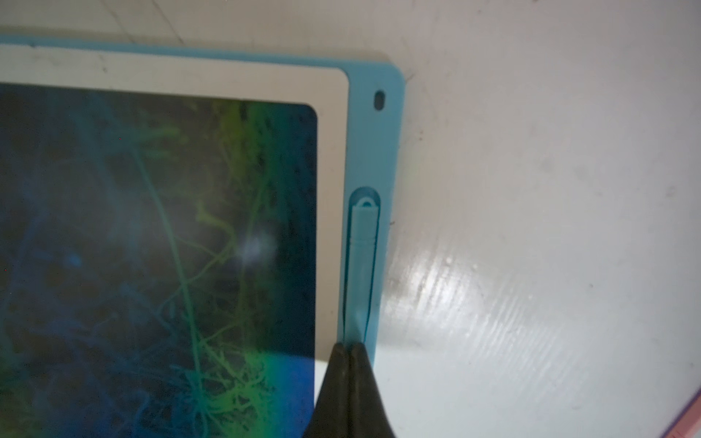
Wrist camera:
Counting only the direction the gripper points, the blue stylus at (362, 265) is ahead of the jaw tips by 0.6 cm.
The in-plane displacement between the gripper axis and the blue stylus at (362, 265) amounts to 0.4 cm to the right and 3.6 cm up.
